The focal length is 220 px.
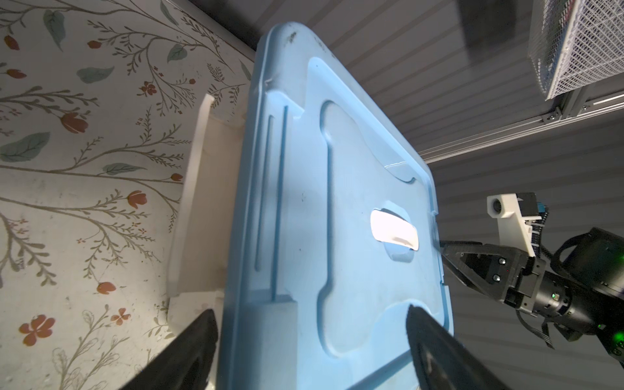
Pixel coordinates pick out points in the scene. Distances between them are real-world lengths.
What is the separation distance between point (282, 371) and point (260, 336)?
1.8 centimetres

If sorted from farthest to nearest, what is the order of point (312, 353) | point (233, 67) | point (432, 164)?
point (432, 164)
point (233, 67)
point (312, 353)

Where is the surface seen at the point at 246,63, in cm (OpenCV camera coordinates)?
(-10.4, -19.5, 34.6)

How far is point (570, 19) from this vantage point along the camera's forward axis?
219mm

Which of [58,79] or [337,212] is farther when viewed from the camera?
[58,79]

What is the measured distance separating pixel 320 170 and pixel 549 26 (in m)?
0.358

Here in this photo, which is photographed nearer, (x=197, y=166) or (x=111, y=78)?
(x=197, y=166)

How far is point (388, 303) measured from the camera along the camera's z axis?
17.2 centimetres

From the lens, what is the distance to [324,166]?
14.1 cm

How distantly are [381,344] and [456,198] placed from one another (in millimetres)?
754

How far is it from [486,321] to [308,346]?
811mm

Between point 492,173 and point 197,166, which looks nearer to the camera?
point 197,166

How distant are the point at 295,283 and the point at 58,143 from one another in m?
0.226

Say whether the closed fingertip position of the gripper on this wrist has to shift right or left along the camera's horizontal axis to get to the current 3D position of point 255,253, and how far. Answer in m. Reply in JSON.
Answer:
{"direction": "left", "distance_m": 0.023}

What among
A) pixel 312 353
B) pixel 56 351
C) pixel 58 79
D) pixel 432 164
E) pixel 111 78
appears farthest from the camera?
pixel 432 164

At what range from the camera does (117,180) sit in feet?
0.661

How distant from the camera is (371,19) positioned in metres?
0.349

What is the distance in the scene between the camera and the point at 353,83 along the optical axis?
0.187 m

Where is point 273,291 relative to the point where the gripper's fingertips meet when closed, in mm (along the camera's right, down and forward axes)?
(-16, -12, 2)

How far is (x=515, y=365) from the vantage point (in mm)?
603

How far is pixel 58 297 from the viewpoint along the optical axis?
0.537 feet

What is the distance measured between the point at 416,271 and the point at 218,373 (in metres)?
0.207

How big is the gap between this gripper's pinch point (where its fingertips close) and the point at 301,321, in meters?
0.012

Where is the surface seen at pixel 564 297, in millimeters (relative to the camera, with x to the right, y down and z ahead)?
(320, 121, 277)

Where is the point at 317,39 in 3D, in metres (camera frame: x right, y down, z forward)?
(0.004, -0.101, 0.152)

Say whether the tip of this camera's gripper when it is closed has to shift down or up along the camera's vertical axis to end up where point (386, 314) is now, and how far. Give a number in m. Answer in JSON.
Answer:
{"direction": "down", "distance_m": 0.034}

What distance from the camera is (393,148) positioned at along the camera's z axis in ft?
0.833
